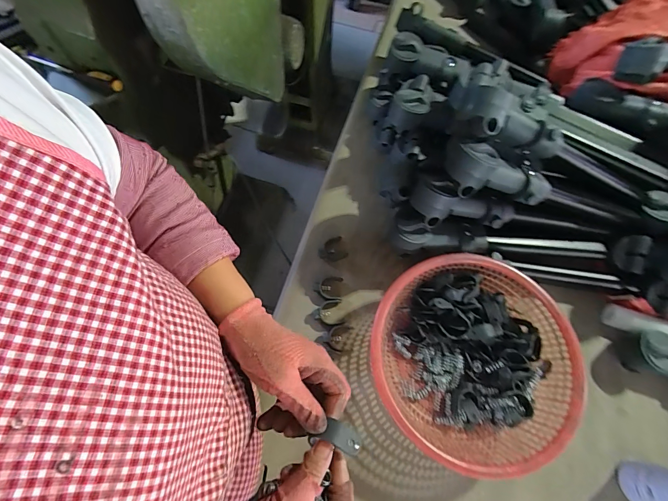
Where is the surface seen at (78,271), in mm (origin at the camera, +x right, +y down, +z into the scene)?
(-128, 10, 164)

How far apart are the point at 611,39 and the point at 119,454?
987mm

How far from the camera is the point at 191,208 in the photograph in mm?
333

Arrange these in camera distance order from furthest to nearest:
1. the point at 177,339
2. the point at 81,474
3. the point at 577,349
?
the point at 577,349, the point at 177,339, the point at 81,474

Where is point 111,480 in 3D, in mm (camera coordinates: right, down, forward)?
(-106, 109, 156)

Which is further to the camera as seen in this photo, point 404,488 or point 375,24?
point 375,24

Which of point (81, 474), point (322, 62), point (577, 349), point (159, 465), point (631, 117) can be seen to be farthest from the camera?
point (322, 62)

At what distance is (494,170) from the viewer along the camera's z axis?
0.46 meters

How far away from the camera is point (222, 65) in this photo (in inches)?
25.47

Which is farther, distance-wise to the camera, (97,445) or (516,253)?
(516,253)

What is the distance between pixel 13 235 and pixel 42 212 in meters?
0.01

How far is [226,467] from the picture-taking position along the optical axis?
251mm

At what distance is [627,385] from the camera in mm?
568

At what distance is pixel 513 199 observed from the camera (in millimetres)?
497

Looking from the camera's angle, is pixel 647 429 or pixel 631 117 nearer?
pixel 647 429

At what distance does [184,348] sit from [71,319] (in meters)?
0.07

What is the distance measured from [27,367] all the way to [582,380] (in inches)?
23.72

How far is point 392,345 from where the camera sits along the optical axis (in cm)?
56.1

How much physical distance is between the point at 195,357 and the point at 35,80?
0.686 feet

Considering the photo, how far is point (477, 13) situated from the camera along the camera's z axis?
893 millimetres

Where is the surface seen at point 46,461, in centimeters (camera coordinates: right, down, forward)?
(-12.4, 9.1, 14.2)

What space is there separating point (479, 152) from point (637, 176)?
341 mm

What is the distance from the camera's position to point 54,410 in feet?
0.48
